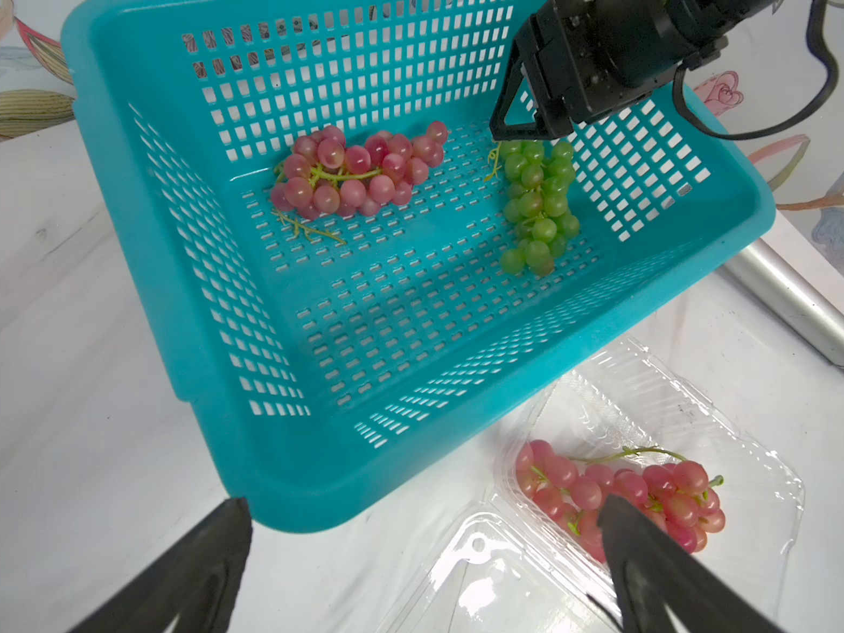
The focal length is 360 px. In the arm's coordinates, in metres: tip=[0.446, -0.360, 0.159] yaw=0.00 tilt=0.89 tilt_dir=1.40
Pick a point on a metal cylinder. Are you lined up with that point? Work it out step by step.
Metal cylinder: at (804, 317)
Where the gripper would land if it went straight down: (378, 498)
Offset right in the image: about 0.372 m
Offset up in the image: about 0.136 m
Image right, in the arm's axes = (cos(yaw), sin(yaw)) = (cos(0.00), sin(0.00)) = (1.000, 0.000)
Image up, in the arm's axes = (-sin(yaw), cos(yaw)) = (0.000, 1.000)
Move = offset right * image right + offset up * image up = 0.372 * (1.000, 0.000) + 0.136 * (0.000, 1.000) = (0.372, 0.136) m
Target = tip + move = (0.446, -0.360) + (0.372, 0.136) = (0.818, -0.224) m
Distance to move = sqrt(0.372^2 + 0.136^2) = 0.396 m
Lined up (within 0.02 m)? 0.396 >= 0.02, so no
